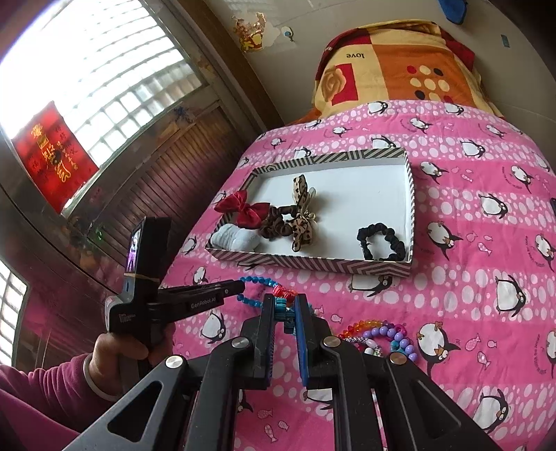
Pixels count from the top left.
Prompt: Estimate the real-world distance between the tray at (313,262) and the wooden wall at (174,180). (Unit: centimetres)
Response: Around 52.2 centimetres, point to point.

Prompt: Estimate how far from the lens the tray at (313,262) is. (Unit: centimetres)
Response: The depth is 26.0 centimetres.

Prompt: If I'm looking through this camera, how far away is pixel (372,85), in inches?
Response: Depth: 16.1 inches.

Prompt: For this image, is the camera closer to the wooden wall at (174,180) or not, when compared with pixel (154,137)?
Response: no

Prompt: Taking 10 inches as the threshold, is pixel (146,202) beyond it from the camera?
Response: yes

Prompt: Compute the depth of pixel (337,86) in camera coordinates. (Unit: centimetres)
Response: I'd estimate 47.0 centimetres.

